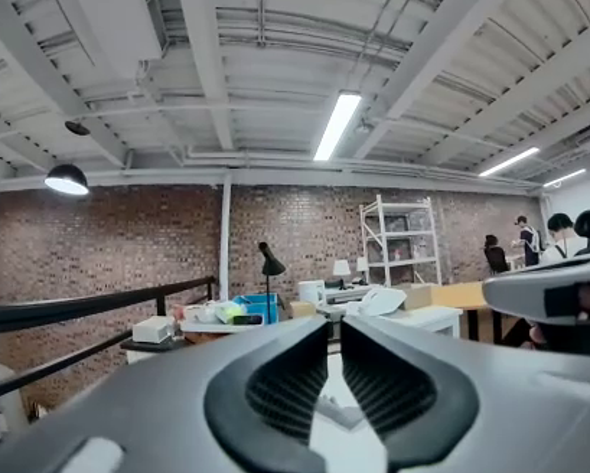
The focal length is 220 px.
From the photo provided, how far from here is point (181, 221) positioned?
3.127 meters

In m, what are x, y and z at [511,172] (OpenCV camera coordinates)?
(4.979, -1.373, 3.451)

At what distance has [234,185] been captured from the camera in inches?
128.74

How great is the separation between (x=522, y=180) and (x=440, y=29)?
195.77 inches

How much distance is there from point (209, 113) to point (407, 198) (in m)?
3.459

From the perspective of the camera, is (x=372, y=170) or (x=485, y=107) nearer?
(x=485, y=107)

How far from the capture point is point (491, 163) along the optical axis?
3.257m

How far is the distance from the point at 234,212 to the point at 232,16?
244.1 centimetres

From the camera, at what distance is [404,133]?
279.3cm

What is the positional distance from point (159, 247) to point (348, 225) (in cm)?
287.8

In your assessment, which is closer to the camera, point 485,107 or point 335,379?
point 335,379

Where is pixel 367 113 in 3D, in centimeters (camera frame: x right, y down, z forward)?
(88.9, -156.1, 238.1)

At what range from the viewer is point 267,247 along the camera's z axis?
1.085 meters

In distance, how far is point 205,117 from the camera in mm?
2458

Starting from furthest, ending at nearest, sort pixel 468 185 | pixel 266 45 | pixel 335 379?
pixel 468 185
pixel 266 45
pixel 335 379

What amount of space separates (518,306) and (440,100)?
3.039m

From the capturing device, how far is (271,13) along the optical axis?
1.193 metres

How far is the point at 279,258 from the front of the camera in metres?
3.186

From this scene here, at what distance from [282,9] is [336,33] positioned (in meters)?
0.509

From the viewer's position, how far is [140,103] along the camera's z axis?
2.000 m

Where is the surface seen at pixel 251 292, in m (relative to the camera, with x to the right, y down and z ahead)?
(-0.614, 0.787, 3.083)

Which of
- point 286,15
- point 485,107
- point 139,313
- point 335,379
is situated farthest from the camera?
point 139,313
